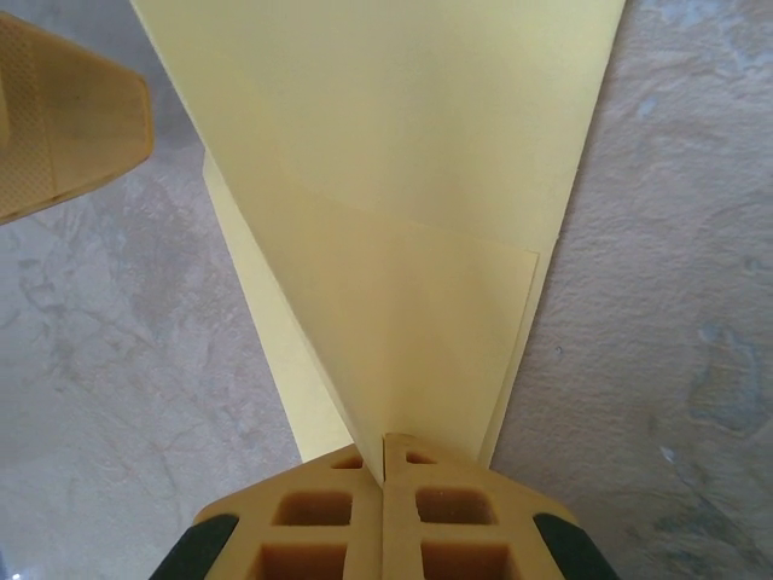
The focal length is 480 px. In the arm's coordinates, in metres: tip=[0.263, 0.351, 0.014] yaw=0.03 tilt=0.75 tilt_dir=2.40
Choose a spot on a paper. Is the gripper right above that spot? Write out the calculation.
Paper: at (393, 141)
Where the gripper would land: (395, 454)
Offset right in the picture ≈ 0.003 m
Offset up in the picture ≈ 0.061 m
Picture right, in the arm's axes = (cos(yaw), sin(yaw)) = (cos(0.03), sin(0.03)) = (1.000, 0.030)
Picture up, in the arm's axes = (-sin(yaw), cos(yaw)) = (-0.030, 1.000)
Move = offset right × picture right + offset up × picture up = 0.003 × (1.000, 0.030) + 0.061 × (-0.030, 1.000) = (0.001, 0.061) m
New position = tip + move = (0.263, 0.351) + (0.001, 0.061) = (0.264, 0.412) m
Distance to move = √(0.001² + 0.061²) = 0.061 m
Lined up (within 0.02 m)? 0.061 ≥ 0.02, so no
